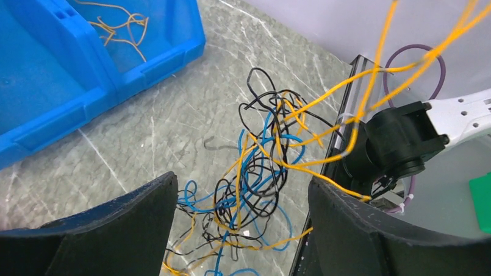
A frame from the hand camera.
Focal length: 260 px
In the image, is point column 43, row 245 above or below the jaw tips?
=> below
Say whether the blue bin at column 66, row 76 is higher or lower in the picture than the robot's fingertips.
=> higher
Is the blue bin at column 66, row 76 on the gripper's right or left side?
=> left
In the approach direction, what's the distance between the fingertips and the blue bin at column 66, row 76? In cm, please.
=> about 21.7cm
